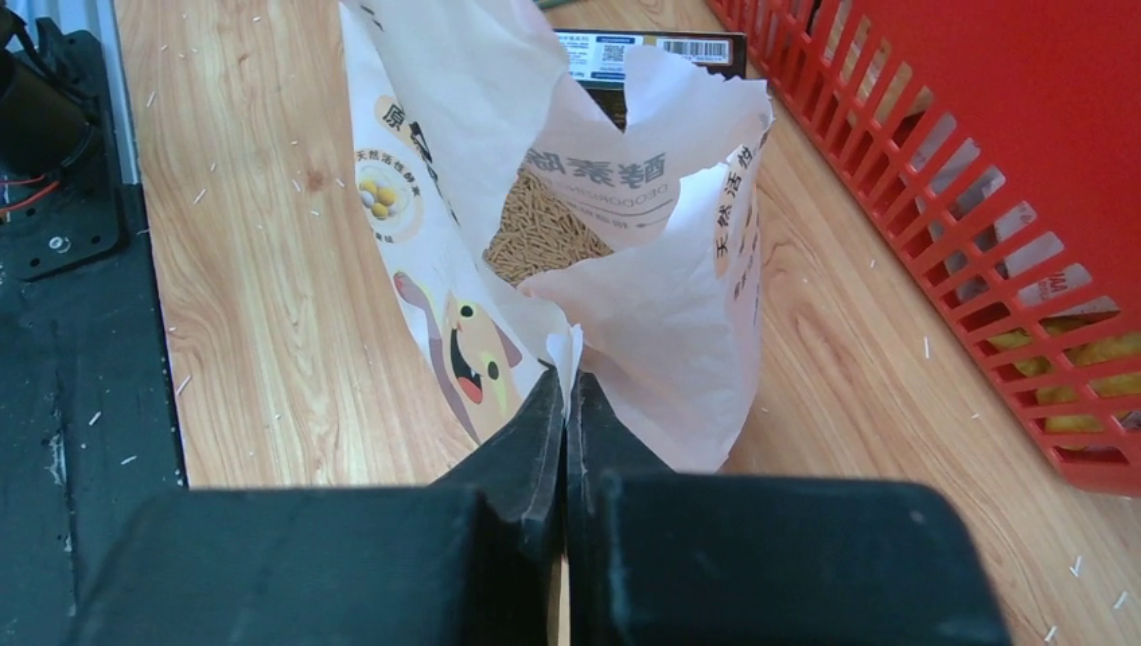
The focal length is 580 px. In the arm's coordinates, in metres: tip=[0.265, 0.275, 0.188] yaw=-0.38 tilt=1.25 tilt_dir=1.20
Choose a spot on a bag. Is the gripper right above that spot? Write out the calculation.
Bag: at (678, 376)
Where the gripper would land: (572, 469)
Gap right in the image: about 0.035 m
Gap up in the image: about 0.003 m
Image right, in the arm's axes = (cos(yaw), sin(yaw)) = (cos(-0.38), sin(-0.38)) = (0.929, -0.371)
Image up, in the arm's axes = (-sin(yaw), cos(yaw)) = (0.371, 0.929)
Move = gap right * image right + gap up * image up = 0.035 * (0.929, -0.371) + 0.003 * (0.371, 0.929) = (0.034, -0.010) m
Goal = tip + move = (0.265, 0.275) + (0.034, -0.010) = (0.299, 0.265) m
Distance to move = sqrt(0.034^2 + (-0.010)^2) = 0.035 m
Lined up (within 0.02 m)? 0.035 >= 0.02, so no
